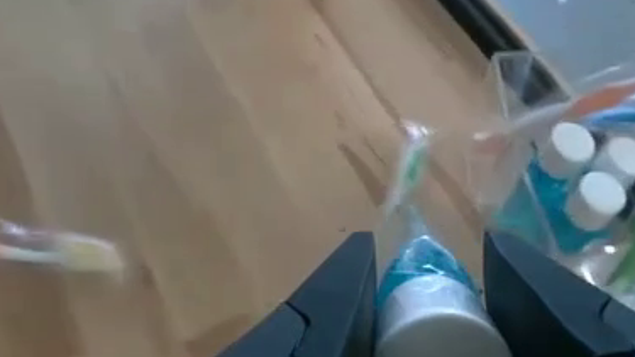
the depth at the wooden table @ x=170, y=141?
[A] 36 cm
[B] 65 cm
A
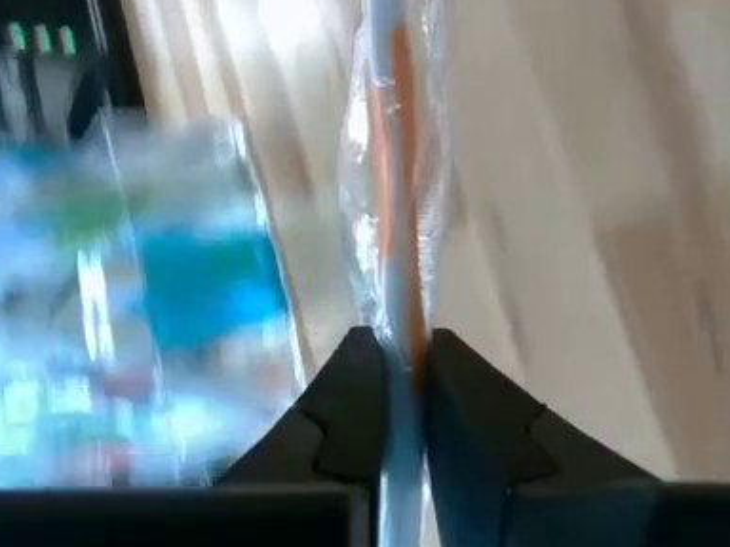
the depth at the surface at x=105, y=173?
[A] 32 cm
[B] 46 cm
A
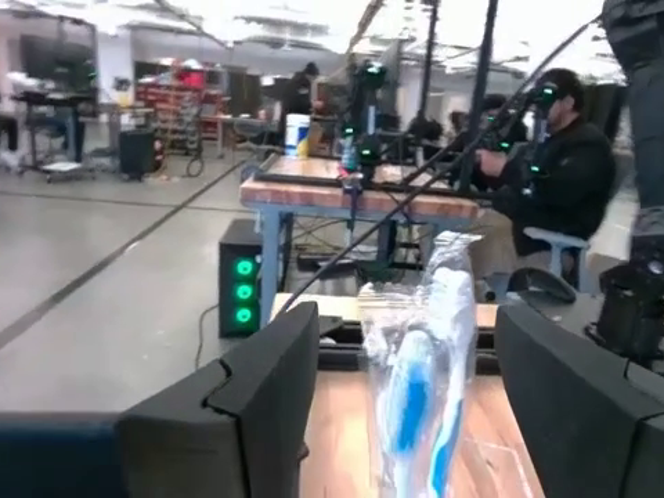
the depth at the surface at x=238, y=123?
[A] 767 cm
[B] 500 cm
B
